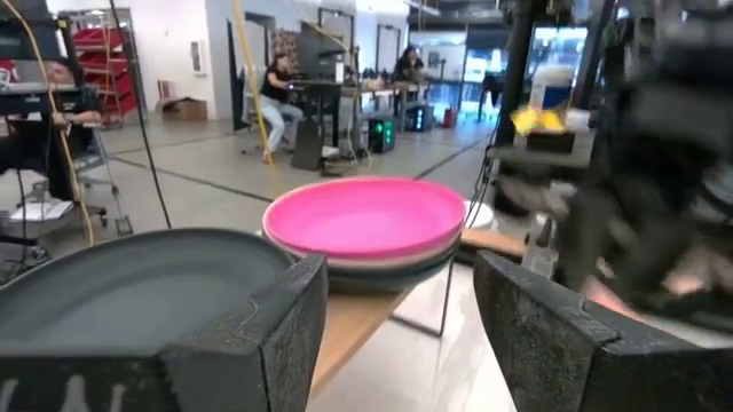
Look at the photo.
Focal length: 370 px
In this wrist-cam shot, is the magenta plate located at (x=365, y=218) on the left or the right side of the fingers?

Relative to the end effector, the magenta plate located at (x=365, y=218) falls on the left.

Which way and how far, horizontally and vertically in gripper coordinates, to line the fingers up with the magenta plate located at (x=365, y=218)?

To center the magenta plate located at (x=365, y=218) on the tool axis, the gripper moves 15 mm to the left and 94 mm down.

